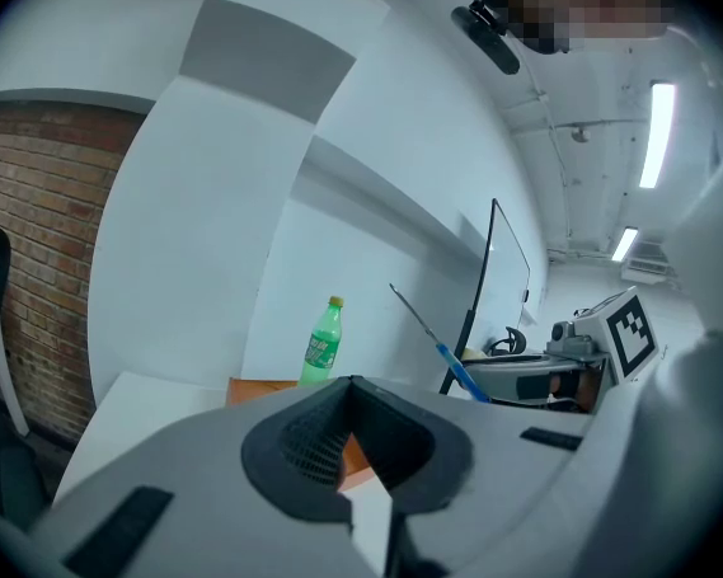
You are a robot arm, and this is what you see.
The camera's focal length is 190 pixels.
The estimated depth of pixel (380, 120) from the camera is 54.4 centimetres.
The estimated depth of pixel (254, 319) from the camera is 58.0 centimetres.
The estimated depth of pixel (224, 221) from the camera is 34.4 centimetres.
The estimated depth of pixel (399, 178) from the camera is 63.2 centimetres.
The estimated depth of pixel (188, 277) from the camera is 31.9 centimetres.
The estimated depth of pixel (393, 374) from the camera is 104.1 centimetres.
